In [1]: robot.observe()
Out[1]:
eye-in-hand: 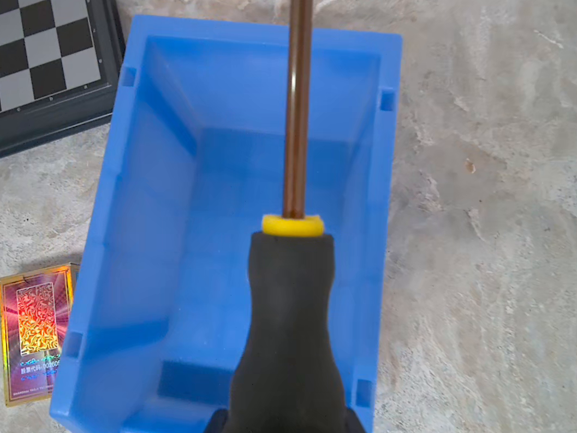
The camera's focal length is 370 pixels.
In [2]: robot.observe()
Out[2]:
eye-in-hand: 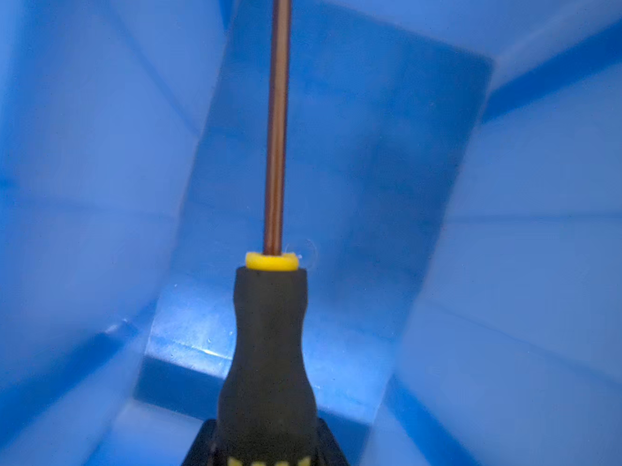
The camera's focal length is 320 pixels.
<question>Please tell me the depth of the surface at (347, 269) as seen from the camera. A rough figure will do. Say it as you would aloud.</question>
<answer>One hundred sixty-three millimetres.</answer>
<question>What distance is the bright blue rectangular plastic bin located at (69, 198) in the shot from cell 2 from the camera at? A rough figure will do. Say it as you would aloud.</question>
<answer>Sixty-five millimetres.</answer>
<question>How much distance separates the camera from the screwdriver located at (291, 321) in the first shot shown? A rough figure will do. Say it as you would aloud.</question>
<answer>Seventy-three millimetres.</answer>
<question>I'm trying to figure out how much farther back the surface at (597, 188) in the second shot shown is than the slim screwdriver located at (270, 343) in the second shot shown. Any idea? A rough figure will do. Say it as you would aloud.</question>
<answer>Thirty-three millimetres.</answer>
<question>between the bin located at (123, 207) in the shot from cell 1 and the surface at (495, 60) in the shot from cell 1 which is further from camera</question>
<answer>The surface at (495, 60) in the shot from cell 1.</answer>
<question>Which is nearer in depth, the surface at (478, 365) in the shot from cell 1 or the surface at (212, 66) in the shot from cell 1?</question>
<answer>The surface at (212, 66) in the shot from cell 1.</answer>
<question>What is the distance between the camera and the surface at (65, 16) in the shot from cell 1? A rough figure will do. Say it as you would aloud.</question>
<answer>Two hundred ninety-nine millimetres.</answer>
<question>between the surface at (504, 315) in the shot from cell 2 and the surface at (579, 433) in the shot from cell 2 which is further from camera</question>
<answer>The surface at (504, 315) in the shot from cell 2.</answer>
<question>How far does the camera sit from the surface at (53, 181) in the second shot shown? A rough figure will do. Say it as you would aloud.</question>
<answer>Fifty-nine millimetres.</answer>
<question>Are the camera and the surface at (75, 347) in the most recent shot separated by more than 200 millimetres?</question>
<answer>No.</answer>
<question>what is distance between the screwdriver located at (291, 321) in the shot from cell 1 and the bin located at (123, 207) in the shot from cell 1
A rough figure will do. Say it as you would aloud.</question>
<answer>One hundred sixty-six millimetres.</answer>
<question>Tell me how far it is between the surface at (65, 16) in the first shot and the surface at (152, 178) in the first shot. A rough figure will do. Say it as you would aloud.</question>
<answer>One hundred seventy-five millimetres.</answer>
